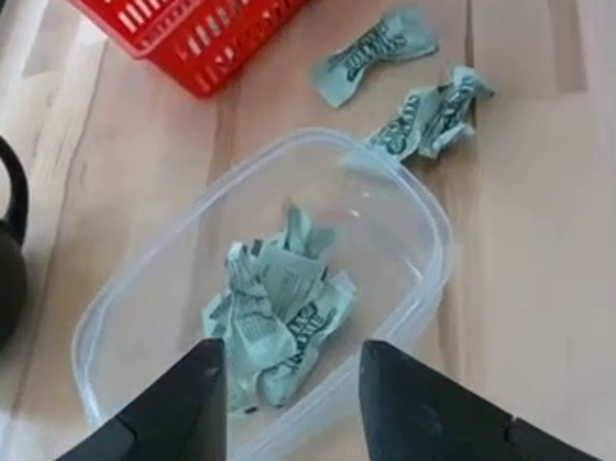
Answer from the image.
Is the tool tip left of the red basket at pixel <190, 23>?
no
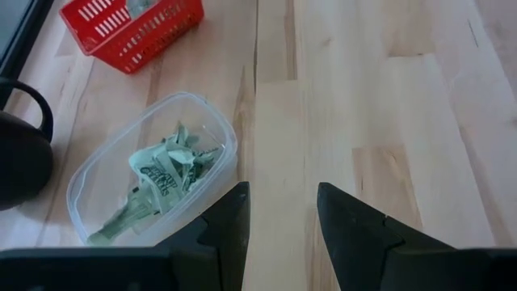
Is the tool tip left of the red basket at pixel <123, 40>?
no
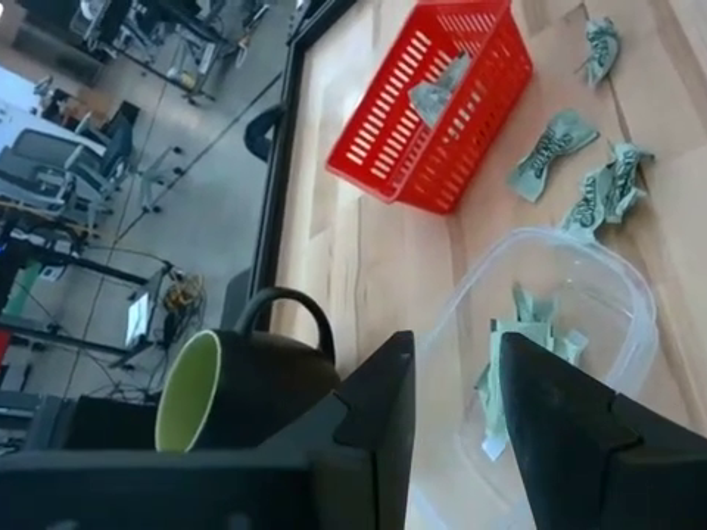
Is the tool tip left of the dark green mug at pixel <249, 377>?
no
